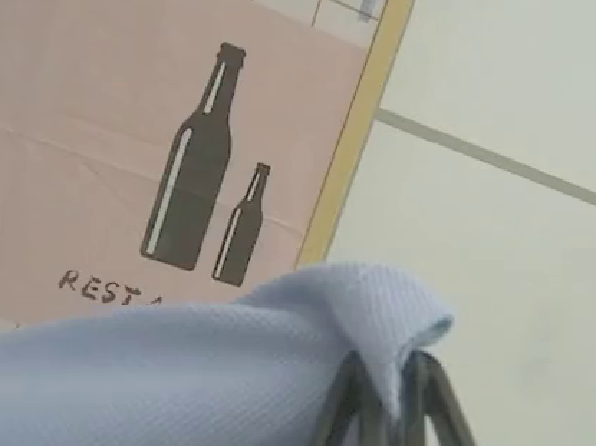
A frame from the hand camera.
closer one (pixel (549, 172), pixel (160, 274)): pixel (160, 274)
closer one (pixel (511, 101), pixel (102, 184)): pixel (102, 184)
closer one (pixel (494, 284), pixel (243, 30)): pixel (243, 30)
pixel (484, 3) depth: 69 centimetres
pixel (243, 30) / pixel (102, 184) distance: 17 centimetres
